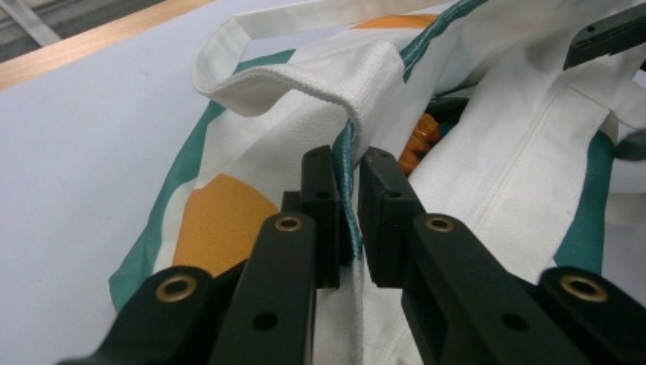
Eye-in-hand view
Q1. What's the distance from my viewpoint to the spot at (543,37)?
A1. 20.6 centimetres

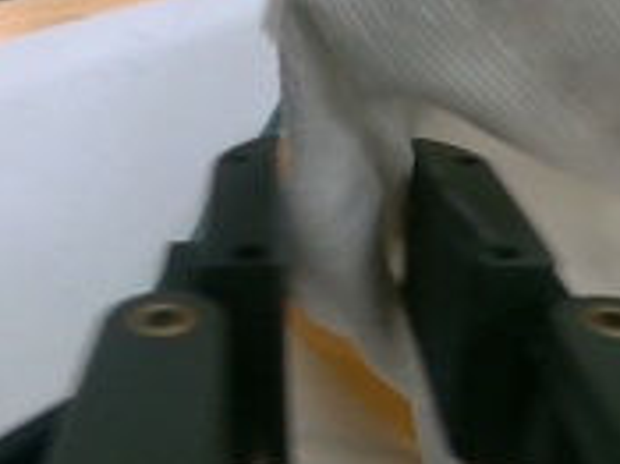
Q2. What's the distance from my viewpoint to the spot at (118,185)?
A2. 33.2 centimetres

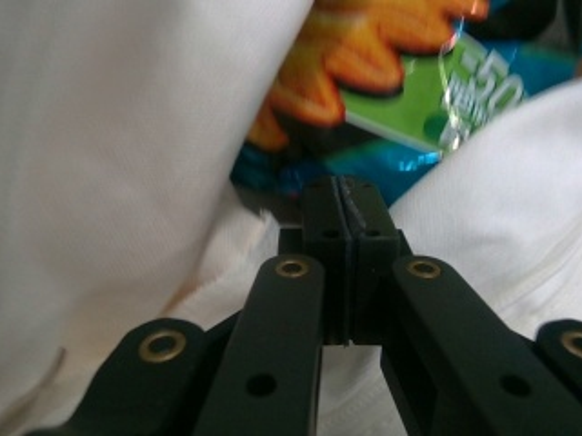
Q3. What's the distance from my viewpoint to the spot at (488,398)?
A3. 4.7 centimetres

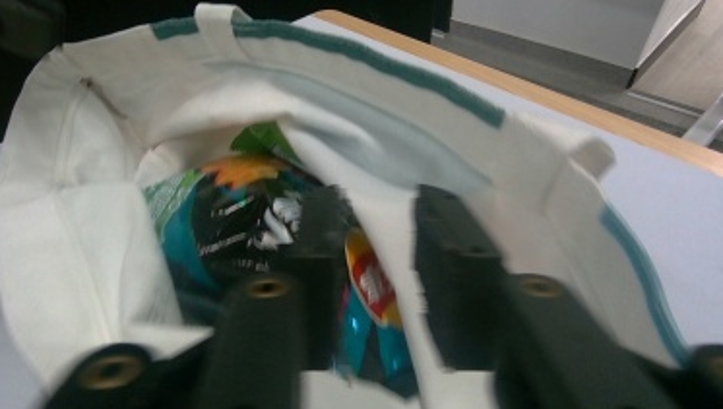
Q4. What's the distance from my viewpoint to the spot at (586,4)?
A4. 151.7 centimetres

